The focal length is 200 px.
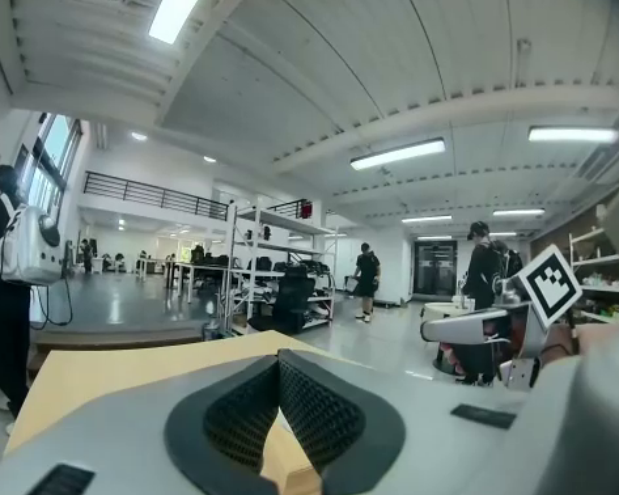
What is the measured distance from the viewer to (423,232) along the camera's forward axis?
5912 millimetres

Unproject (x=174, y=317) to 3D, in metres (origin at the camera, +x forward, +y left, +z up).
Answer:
(2.023, 1.668, -0.882)

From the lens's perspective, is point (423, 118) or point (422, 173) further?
point (422, 173)

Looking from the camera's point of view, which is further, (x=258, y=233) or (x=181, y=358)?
(x=258, y=233)

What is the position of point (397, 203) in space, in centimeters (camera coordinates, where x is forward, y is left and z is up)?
(469.9, -213.3, 106.2)

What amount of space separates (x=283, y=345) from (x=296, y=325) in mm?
1211

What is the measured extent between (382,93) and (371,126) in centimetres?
44.0

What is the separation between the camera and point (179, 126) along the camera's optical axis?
1880 mm

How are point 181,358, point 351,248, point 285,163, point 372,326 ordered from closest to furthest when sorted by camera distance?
point 181,358 < point 285,163 < point 372,326 < point 351,248

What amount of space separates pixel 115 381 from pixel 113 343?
1989 mm

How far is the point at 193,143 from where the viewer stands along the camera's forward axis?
205.3 cm

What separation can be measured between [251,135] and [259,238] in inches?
54.95

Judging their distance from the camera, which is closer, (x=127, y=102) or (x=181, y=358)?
(x=181, y=358)

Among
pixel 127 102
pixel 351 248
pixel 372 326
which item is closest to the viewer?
pixel 127 102

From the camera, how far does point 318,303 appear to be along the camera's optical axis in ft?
12.033

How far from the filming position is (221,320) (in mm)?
2386

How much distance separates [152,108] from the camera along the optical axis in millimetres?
1538

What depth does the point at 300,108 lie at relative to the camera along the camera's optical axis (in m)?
1.920

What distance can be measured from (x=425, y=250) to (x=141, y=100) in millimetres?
7421

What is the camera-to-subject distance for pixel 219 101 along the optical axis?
1.709 meters

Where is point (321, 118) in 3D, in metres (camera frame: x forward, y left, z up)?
(2.093, -0.175, 1.481)

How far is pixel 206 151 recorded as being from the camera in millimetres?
2225

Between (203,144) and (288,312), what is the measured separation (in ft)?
7.694
